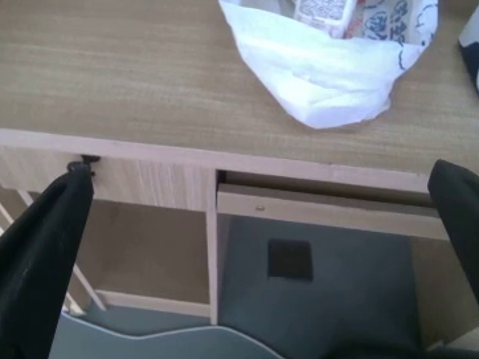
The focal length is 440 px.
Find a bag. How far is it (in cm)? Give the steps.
Pixel: (328, 76)
Edge pixels: (236, 39), (432, 39)
Size in pixels = 432 - 236 = 196 px
Actual size ~ 19.1 cm
Depth = focal length * actual size / size in pixels = 440 * 19.1 / 196 = 42.9 cm
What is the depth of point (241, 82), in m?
0.478
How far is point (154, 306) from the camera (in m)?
1.005
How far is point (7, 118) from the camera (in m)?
0.441
